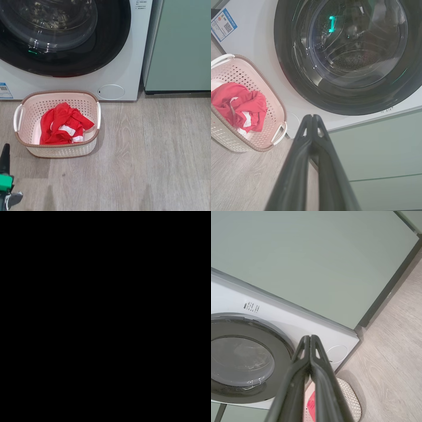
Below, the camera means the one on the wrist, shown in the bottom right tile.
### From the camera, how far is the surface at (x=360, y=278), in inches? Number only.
22.7

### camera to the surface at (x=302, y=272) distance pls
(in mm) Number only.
516

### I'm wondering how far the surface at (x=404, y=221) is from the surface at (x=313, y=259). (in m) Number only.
0.342

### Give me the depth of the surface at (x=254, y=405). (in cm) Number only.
75.9

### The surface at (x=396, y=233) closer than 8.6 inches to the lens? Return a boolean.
False

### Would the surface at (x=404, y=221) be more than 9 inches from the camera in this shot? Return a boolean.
True

